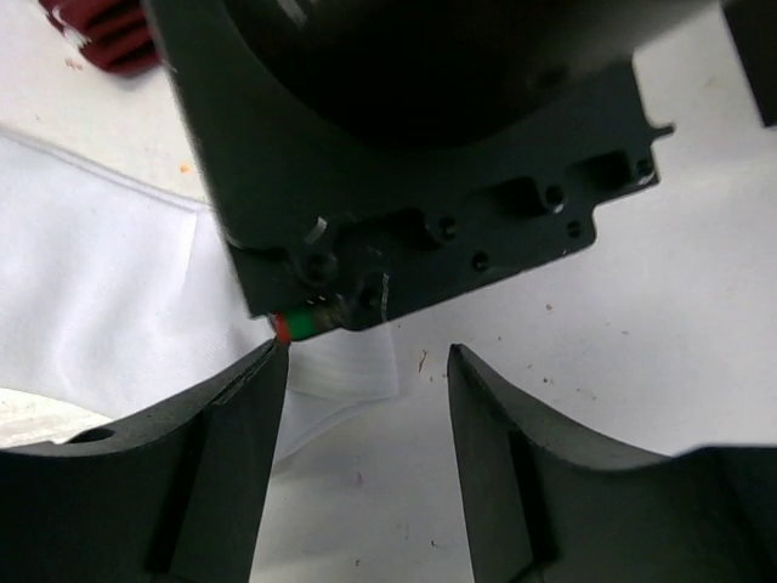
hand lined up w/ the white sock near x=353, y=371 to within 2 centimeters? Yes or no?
no
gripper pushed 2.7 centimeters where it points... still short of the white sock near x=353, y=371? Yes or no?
no
